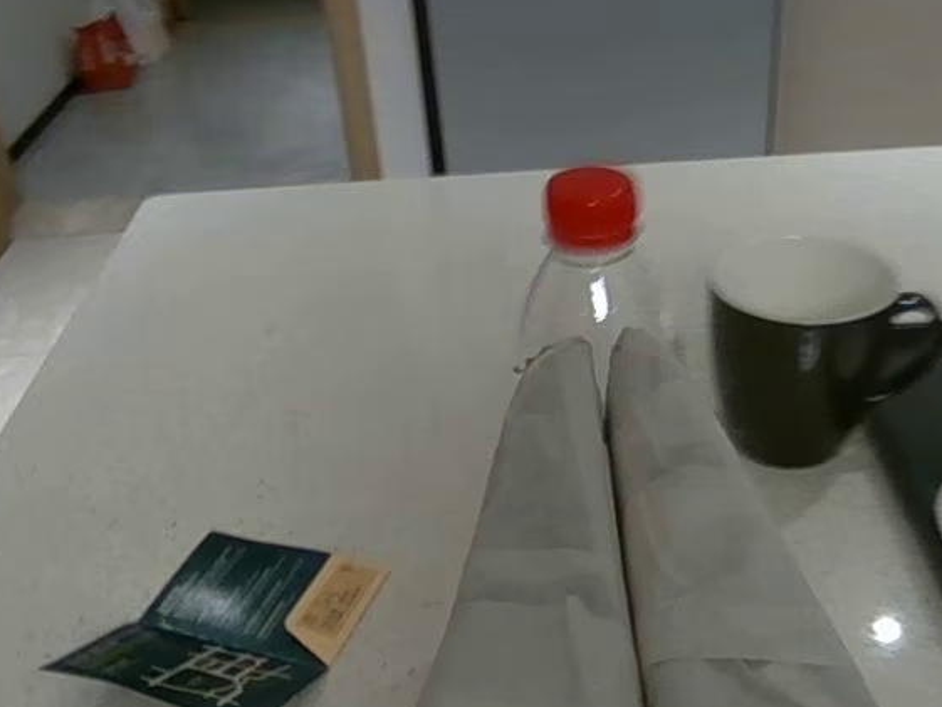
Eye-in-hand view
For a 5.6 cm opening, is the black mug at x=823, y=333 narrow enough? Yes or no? No.
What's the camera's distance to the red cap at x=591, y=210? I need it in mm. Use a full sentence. The red cap at x=591, y=210 lies at roughly 364 mm from the camera.
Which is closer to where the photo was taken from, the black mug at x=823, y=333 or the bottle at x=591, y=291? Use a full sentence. From the camera's viewpoint, the closer of the black mug at x=823, y=333 and the bottle at x=591, y=291 is the bottle.
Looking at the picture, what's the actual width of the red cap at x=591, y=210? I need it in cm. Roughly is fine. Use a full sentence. Measured across, the red cap at x=591, y=210 comes to 3 cm.
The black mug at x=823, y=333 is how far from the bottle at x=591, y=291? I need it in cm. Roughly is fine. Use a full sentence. The distance from the bottle at x=591, y=291 to the black mug at x=823, y=333 is 17 cm.
